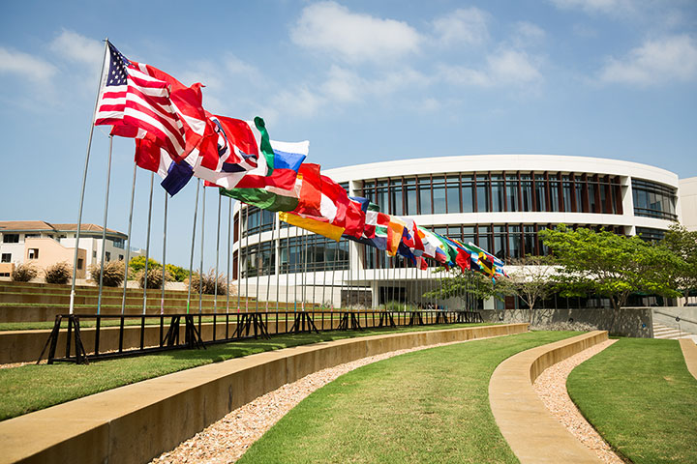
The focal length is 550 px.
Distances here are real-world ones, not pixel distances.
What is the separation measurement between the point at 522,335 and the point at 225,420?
906 inches

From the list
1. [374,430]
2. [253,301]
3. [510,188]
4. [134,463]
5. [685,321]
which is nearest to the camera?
[134,463]

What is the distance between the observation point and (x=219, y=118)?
43.3ft

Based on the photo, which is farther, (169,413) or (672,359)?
(672,359)

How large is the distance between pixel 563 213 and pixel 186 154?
156 ft

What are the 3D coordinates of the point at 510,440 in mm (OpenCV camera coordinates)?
(1831, 2355, 6191)

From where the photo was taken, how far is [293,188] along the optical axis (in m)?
16.4

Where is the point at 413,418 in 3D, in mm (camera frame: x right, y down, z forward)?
(924, 2636, 7758)

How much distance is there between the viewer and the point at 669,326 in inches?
1646

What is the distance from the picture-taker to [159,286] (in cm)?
2752

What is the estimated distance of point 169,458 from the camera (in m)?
6.06

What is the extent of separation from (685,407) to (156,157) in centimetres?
1141

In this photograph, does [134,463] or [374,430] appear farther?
[374,430]

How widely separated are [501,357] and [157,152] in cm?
1120

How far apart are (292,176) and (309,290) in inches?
1249

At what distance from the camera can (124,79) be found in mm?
10711

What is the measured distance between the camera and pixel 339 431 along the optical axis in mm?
7031

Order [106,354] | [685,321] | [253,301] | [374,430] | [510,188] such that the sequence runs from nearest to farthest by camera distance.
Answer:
[374,430], [106,354], [253,301], [685,321], [510,188]

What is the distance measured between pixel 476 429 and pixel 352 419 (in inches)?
69.2

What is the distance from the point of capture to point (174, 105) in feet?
36.7

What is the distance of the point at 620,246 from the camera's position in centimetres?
3819

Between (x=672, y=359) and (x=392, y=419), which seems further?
(x=672, y=359)

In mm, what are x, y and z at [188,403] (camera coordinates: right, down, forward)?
(-1999, 2144, 6844)
